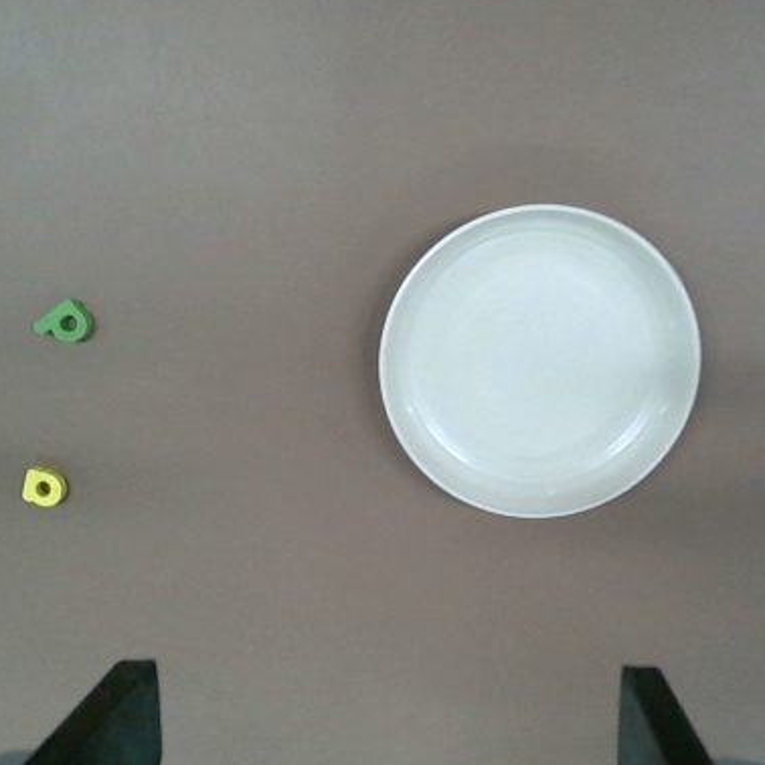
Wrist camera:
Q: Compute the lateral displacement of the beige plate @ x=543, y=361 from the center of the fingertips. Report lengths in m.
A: 0.075 right
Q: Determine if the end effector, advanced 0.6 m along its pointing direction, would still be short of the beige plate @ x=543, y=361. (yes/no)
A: No
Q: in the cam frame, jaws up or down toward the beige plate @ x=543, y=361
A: up
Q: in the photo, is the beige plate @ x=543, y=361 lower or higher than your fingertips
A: Higher
